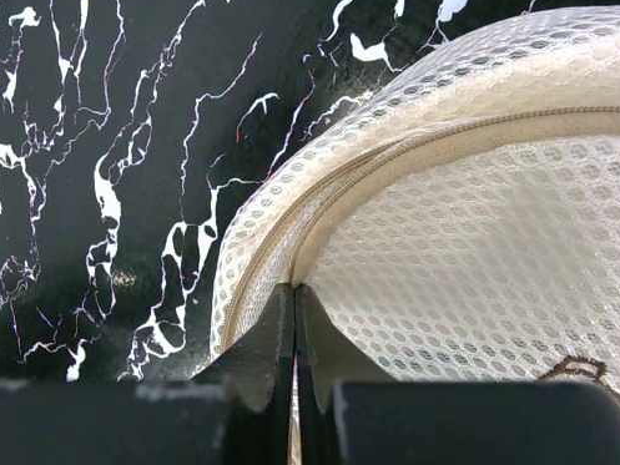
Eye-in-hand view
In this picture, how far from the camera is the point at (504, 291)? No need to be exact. Maybe 0.15 metres.
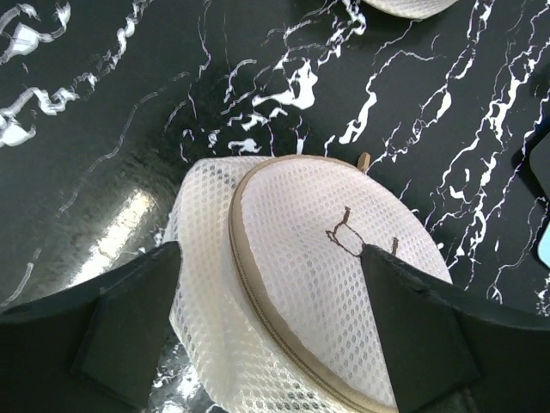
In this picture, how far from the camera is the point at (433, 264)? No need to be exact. Maybe 0.22 metres.
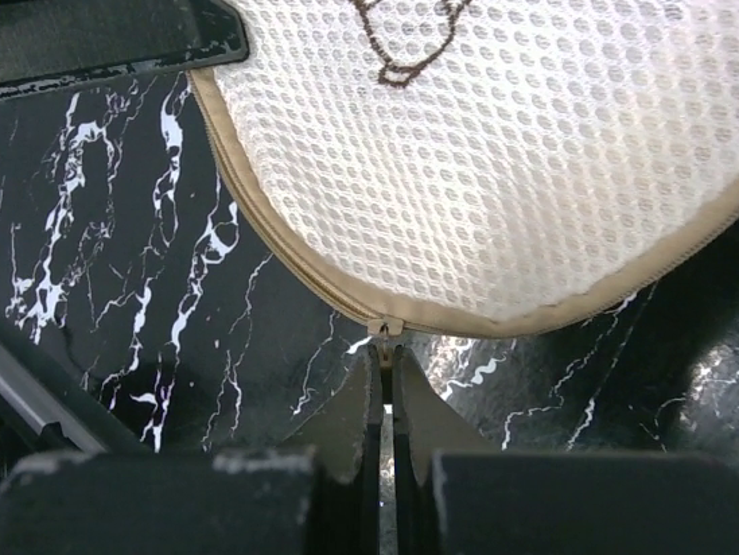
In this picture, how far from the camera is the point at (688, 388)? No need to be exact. Maybe 0.18 metres.
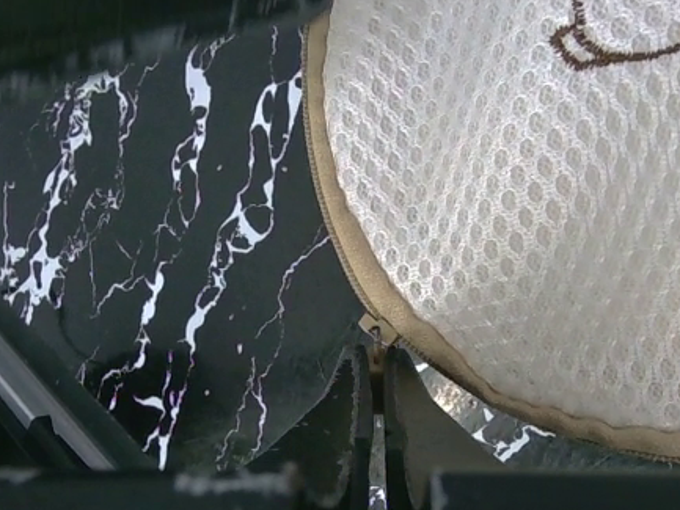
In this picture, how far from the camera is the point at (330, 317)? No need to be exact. Maybe 0.26 metres.
